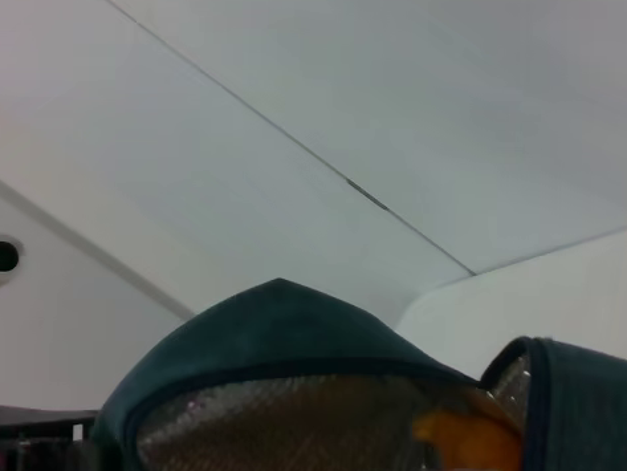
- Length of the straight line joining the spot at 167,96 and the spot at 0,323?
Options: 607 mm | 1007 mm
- 607 mm
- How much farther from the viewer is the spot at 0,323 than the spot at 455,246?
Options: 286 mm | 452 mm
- 452 mm
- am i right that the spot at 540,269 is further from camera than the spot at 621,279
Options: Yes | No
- Yes
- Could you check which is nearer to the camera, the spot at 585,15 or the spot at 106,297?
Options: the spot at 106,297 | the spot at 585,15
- the spot at 585,15
